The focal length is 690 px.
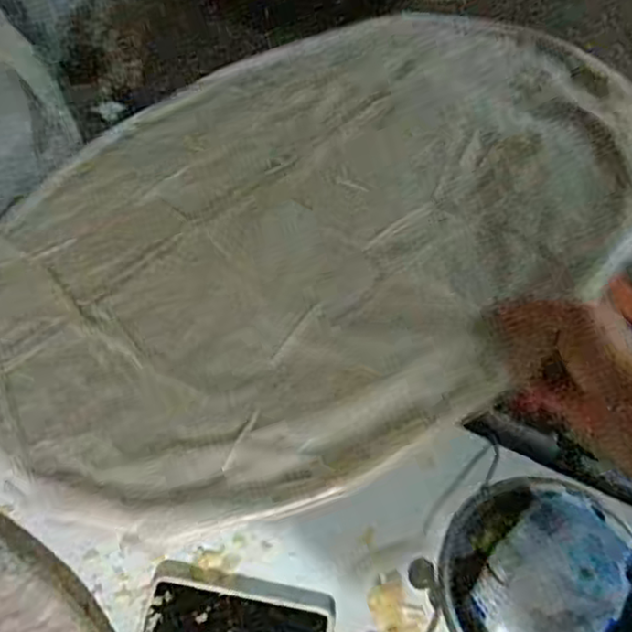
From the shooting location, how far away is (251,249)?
61.7 cm

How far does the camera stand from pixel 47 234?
747 millimetres

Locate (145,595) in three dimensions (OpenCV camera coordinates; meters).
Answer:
(-0.153, 0.250, 0.635)

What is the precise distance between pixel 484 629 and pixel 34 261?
548 millimetres

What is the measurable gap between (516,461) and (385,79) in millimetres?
426

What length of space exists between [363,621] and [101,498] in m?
0.276

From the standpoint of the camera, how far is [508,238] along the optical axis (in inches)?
20.52

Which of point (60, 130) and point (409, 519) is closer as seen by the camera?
point (409, 519)

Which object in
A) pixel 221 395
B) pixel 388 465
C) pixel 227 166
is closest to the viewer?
pixel 388 465

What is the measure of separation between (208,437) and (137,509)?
0.065m

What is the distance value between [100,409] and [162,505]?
113mm

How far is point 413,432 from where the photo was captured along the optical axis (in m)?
0.437

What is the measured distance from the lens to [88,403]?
54.8 cm

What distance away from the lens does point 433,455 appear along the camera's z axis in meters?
0.665

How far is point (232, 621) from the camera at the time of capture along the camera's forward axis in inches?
24.46

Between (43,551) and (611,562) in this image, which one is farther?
(43,551)

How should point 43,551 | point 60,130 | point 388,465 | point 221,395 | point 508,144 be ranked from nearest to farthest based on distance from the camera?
point 388,465, point 221,395, point 508,144, point 43,551, point 60,130

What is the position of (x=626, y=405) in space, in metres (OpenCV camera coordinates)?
(0.189, 0.054, 0.426)

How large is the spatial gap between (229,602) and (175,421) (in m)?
0.216

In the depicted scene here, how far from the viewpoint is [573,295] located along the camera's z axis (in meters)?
0.454

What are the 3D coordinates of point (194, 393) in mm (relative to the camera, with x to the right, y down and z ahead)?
(-91, 57, 517)

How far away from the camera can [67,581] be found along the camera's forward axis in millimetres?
643
